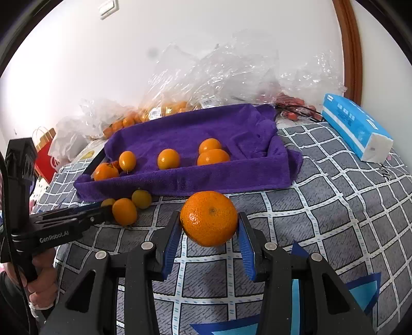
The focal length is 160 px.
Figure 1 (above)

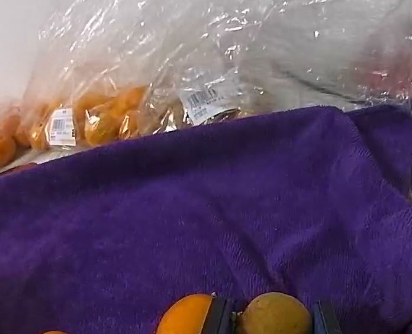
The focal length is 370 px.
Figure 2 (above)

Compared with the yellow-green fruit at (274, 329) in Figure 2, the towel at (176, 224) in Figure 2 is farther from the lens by 115 mm.
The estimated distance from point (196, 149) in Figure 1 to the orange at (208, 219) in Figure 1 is 176 mm.
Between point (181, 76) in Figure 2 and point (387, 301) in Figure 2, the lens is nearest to point (387, 301) in Figure 2.
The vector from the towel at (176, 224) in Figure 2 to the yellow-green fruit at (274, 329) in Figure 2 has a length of 122 mm.
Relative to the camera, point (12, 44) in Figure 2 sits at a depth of 414 mm.
